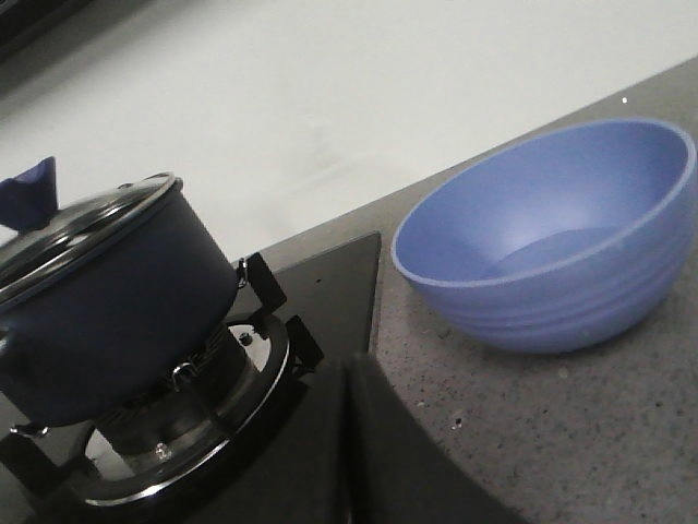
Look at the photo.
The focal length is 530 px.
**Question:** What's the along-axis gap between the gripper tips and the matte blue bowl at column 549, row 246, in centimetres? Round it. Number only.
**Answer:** 21

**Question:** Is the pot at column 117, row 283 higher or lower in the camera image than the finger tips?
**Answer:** Higher.

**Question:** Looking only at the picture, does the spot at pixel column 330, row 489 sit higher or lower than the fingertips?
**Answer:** Lower.

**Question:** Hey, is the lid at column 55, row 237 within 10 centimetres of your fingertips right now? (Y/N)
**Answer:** N.

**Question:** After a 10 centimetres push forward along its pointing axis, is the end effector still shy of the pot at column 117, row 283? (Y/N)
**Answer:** Y.

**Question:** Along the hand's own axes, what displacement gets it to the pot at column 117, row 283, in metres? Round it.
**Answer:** left: 0.12, down: 0.05 and forward: 0.17

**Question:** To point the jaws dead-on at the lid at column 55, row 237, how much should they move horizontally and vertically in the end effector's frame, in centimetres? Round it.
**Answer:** left: 16 and down: 3

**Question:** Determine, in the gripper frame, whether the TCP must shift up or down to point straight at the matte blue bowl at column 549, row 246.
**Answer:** down

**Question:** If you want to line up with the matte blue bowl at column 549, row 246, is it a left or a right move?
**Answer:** right

